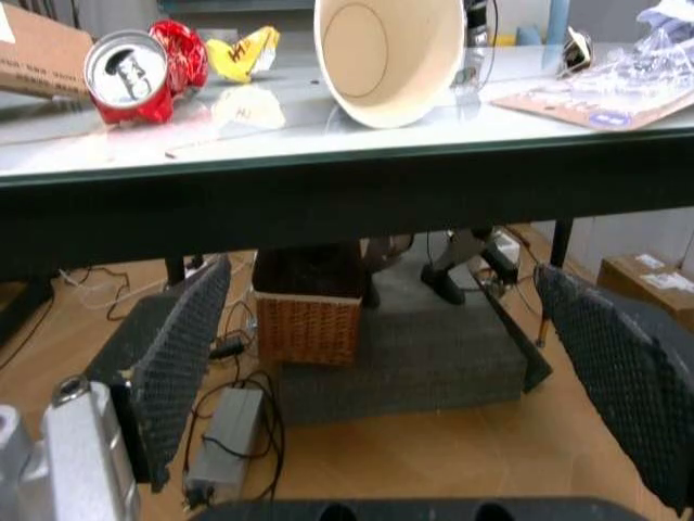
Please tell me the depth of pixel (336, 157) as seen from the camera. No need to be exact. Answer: Around 0.19 m.
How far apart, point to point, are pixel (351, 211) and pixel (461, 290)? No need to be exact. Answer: About 1.25 m, straight-line.
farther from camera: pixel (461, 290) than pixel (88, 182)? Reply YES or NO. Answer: YES.
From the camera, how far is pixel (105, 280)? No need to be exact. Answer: Depth: 1.72 m.
